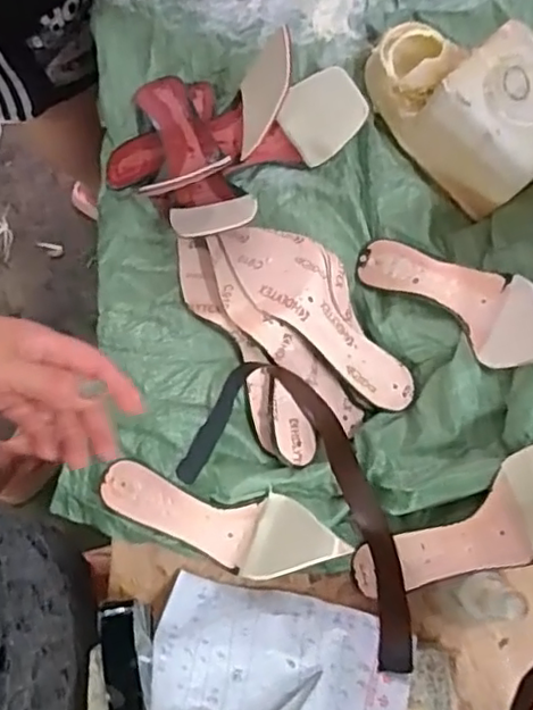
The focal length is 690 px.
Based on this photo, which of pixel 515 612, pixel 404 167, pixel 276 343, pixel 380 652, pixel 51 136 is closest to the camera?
pixel 515 612

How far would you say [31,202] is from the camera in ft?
4.849

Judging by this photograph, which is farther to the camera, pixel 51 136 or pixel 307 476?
pixel 51 136

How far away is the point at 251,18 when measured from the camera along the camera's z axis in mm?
707

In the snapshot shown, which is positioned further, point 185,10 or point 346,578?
point 185,10

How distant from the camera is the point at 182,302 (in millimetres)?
646

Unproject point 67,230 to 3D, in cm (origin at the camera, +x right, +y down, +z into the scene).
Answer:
(-42.2, -26.5, 145.2)

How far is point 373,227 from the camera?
0.686 m

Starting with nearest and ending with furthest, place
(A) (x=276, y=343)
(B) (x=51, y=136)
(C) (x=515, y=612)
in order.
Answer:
1. (C) (x=515, y=612)
2. (A) (x=276, y=343)
3. (B) (x=51, y=136)

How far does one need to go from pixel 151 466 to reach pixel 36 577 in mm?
141

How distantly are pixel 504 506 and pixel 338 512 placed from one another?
0.140m

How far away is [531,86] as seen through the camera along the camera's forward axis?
59.9 cm

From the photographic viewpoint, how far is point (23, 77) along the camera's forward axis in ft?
2.870

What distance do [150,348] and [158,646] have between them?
0.844ft

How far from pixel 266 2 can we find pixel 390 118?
18.4 cm

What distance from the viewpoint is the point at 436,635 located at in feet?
2.013

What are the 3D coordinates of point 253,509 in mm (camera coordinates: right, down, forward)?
(-12, 141, 628)

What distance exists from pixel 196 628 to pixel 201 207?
1.268ft

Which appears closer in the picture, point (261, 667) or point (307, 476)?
point (261, 667)

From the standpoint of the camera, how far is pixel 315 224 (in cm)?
69.0

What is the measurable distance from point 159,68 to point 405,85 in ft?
0.842

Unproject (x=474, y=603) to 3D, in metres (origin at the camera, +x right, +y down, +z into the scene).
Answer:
(0.163, 0.196, 0.545)

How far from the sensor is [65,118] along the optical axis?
56.49 inches
